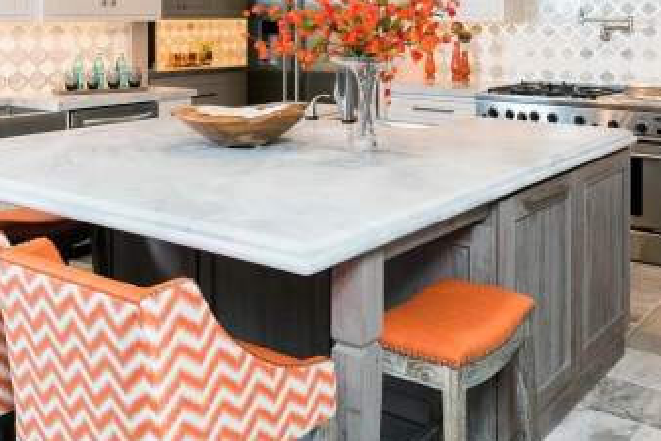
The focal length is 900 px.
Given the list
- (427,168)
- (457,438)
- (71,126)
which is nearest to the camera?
(457,438)

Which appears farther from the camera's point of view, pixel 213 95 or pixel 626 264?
pixel 213 95

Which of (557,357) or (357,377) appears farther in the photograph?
(557,357)

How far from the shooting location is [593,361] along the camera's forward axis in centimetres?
337

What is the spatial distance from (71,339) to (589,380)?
221 centimetres

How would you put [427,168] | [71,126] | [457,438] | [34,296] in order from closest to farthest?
[34,296] → [457,438] → [427,168] → [71,126]

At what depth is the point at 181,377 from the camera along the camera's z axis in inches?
65.8

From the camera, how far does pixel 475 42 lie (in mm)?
6347

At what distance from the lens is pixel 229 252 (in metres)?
1.95

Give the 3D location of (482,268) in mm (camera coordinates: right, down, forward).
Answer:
(452, 139, 2660)

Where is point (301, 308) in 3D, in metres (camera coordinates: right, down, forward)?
(-0.09, 0.27, 2.88)

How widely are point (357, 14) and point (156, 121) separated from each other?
128cm

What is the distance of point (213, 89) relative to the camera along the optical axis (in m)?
6.92

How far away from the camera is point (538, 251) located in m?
2.83

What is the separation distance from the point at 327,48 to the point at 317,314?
0.84 meters

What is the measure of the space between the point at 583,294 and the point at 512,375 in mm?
649

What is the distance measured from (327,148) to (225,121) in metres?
0.35

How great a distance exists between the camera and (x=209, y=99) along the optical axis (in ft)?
22.6

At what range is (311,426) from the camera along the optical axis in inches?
79.0

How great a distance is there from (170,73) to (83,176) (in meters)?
4.32

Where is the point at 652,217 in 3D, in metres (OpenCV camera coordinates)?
(1.82, -0.02, 5.03)

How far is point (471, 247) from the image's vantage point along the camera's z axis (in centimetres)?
267

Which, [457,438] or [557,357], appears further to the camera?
[557,357]
